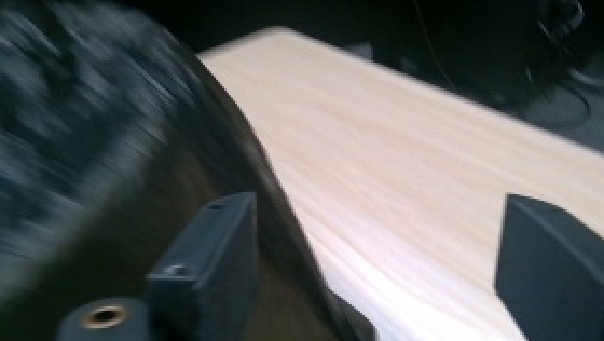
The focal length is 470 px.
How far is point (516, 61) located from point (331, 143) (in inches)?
51.78

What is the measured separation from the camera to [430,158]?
16.73 inches

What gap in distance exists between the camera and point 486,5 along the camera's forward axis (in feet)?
4.809

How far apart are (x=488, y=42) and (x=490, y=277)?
4.621 ft

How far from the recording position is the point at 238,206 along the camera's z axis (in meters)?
0.091

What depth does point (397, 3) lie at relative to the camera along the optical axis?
1589 mm

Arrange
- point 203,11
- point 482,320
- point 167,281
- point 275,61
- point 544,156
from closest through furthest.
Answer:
1. point 167,281
2. point 482,320
3. point 544,156
4. point 275,61
5. point 203,11

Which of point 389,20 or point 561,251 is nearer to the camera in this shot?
point 561,251

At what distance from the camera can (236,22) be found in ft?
4.533

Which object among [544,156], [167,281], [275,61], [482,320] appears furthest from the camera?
[275,61]

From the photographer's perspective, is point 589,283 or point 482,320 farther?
point 482,320

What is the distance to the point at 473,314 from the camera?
0.291 meters

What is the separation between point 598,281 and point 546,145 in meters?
0.405

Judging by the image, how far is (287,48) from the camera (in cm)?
65.3

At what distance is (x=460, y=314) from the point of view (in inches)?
11.49

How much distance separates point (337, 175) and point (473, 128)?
150mm

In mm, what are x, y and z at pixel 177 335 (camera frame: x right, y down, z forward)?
(-17, 23, 65)

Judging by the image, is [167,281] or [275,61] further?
[275,61]

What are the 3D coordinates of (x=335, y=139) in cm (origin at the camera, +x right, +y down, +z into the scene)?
(3.4, -3.0, 46.4)

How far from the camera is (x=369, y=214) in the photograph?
0.375 meters

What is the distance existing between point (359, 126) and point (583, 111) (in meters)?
1.540

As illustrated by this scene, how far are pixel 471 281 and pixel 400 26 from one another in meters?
1.468

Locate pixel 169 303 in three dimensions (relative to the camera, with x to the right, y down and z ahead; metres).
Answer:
(-0.018, 0.018, 0.065)
